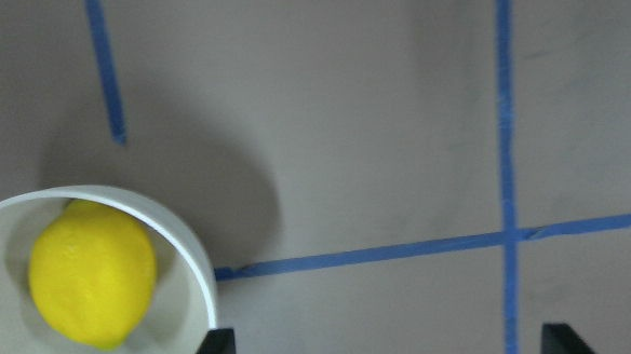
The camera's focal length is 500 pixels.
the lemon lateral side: left
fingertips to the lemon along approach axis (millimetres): 114
